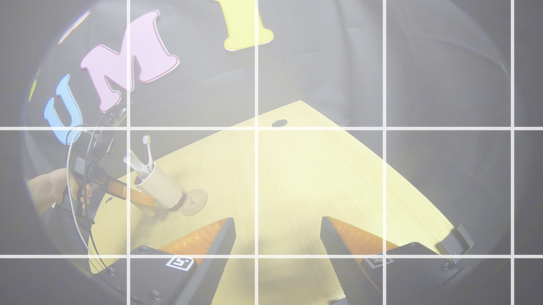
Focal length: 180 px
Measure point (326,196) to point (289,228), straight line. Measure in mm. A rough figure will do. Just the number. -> 91
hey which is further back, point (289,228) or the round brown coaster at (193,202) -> round brown coaster at (193,202)
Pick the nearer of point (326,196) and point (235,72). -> point (326,196)
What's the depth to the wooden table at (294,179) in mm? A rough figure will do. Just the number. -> 343
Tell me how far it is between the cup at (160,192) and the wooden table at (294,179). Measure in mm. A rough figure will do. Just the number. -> 300
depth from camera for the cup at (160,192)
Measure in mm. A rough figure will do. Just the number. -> 317
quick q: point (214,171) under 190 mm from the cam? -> no
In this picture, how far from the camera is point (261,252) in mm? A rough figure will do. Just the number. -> 231
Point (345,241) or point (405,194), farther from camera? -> point (405,194)
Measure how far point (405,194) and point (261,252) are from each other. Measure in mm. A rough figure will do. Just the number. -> 263
